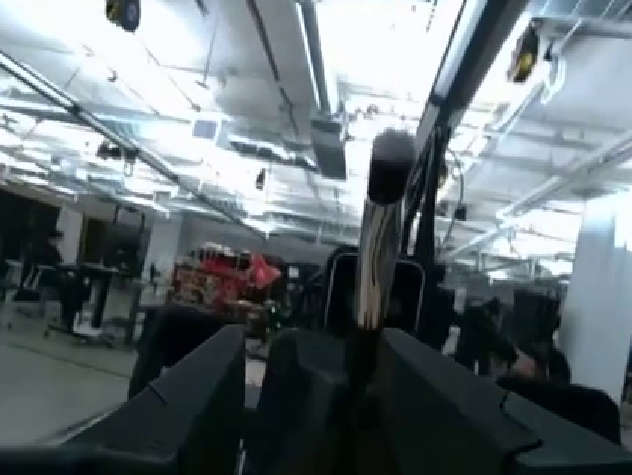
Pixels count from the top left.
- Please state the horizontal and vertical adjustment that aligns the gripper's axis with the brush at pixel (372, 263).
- 1.1 cm to the right / 1.9 cm up.
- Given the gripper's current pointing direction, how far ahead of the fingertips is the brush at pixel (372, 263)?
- 0.6 cm.
